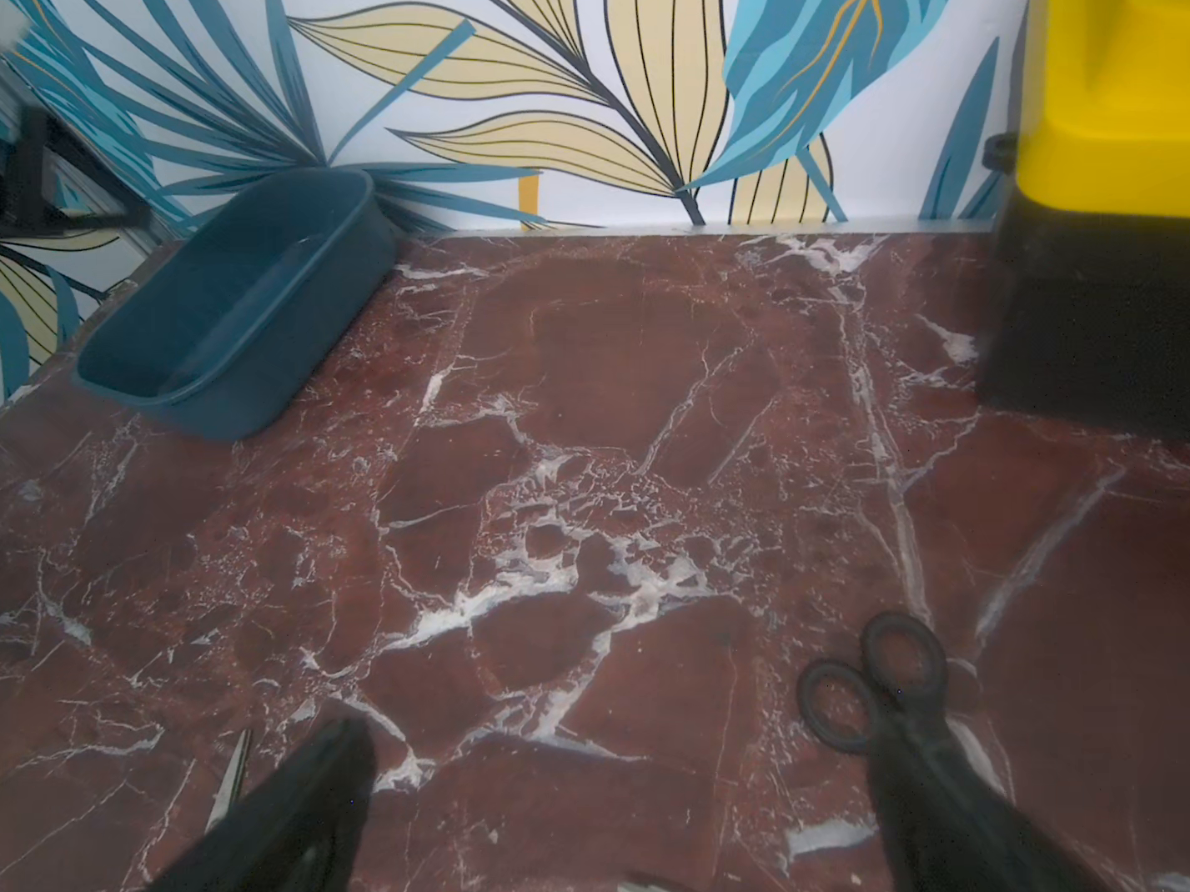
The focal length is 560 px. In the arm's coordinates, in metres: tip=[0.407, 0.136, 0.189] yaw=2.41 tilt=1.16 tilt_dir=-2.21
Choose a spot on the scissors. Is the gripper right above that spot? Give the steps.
Scissors: at (906, 701)
Where the gripper would land: (708, 847)
Offset right in the picture ≈ 0.086 m
Offset up in the picture ≈ 0.045 m
Picture right, in the arm's axes = (cos(yaw), sin(yaw)) = (cos(2.41), sin(2.41)) = (-0.744, 0.668)
Picture up, in the arm's axes = (-sin(yaw), cos(yaw)) = (-0.668, -0.744)
Move = offset right × picture right + offset up × picture up = 0.086 × (-0.744, 0.668) + 0.045 × (-0.668, -0.744) = (-0.094, 0.024) m
Goal = tip + move = (0.407, 0.136) + (-0.094, 0.024) = (0.313, 0.160) m
Distance to move = √((-0.094)² + 0.024²) = 0.097 m
Lined up (within 0.02 m)? 0.097 ≥ 0.02, so no
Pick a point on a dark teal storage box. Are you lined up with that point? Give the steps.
Dark teal storage box: at (227, 368)
Where the gripper would land: (708, 847)
Offset right in the picture ≈ -0.302 m
Offset up in the picture ≈ 0.249 m
Picture right, in the arm's axes = (cos(yaw), sin(yaw)) = (cos(2.41), sin(2.41)) = (-0.744, 0.668)
Picture up, in the arm's axes = (-sin(yaw), cos(yaw)) = (-0.668, -0.744)
Move = offset right × picture right + offset up × picture up = -0.302 × (-0.744, 0.668) + 0.249 × (-0.668, -0.744) = (0.058, -0.387) m
Goal = tip + move = (0.407, 0.136) + (0.058, -0.387) = (0.465, -0.251) m
Distance to move = √(0.058² + (-0.387)²) = 0.391 m
Lined up (within 0.02 m)? 0.391 ≥ 0.02, so no
